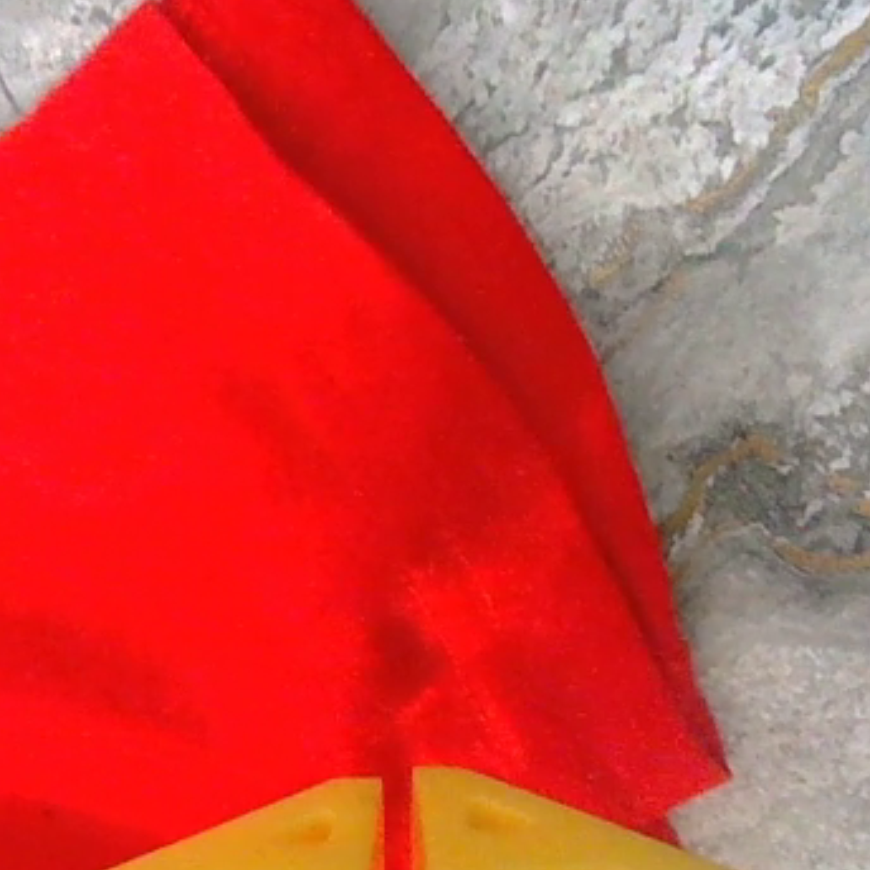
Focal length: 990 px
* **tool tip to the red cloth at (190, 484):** 5 cm.
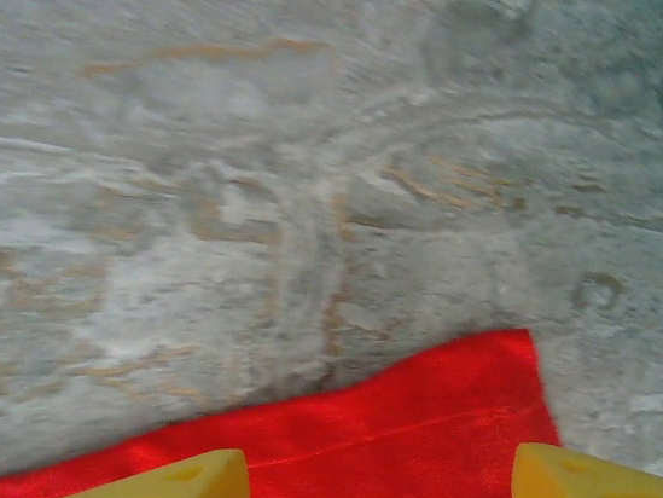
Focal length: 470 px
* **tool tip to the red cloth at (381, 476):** 4 cm.
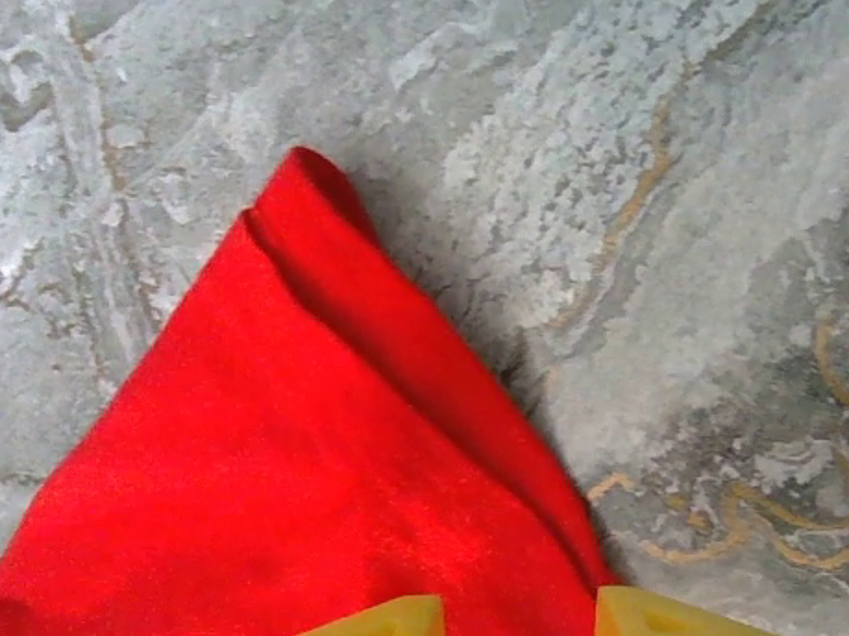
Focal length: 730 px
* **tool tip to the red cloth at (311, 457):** 7 cm.
